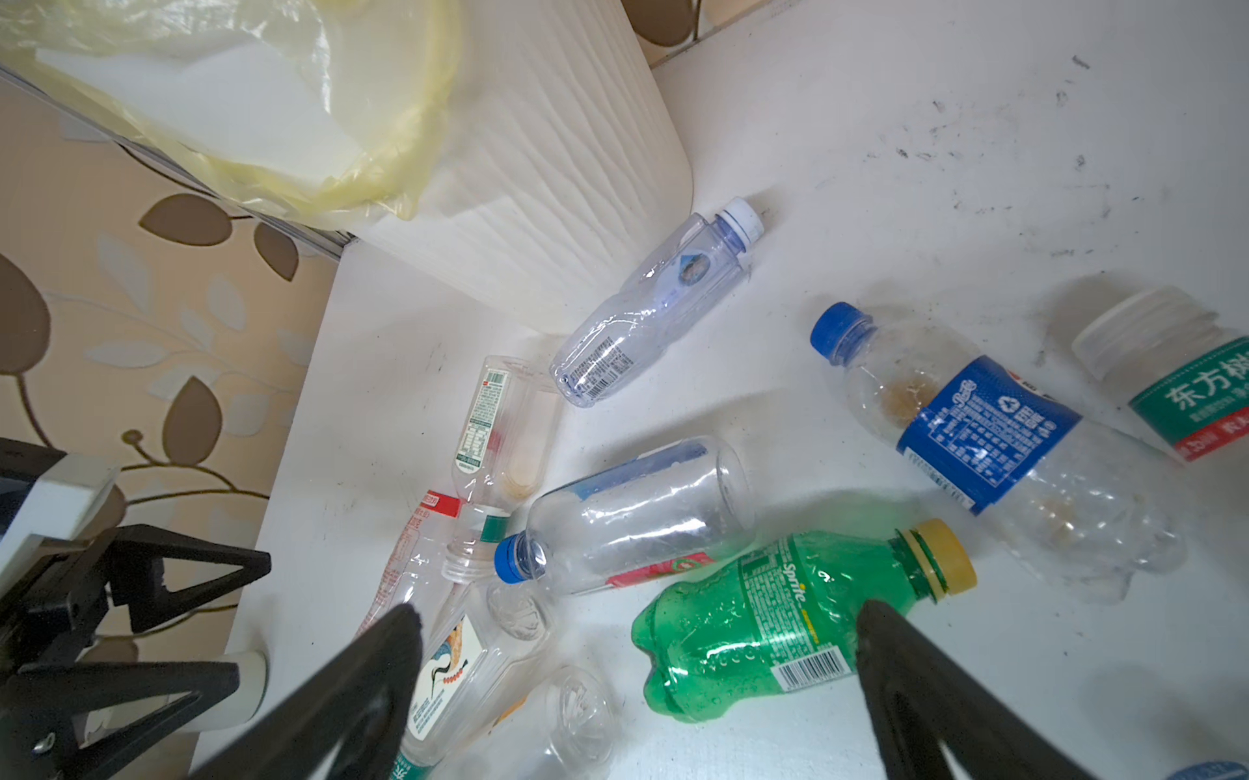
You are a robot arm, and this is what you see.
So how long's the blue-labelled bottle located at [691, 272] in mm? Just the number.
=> 182
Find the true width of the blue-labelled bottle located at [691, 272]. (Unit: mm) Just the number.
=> 55
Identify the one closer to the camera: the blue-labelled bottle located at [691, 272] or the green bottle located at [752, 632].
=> green bottle
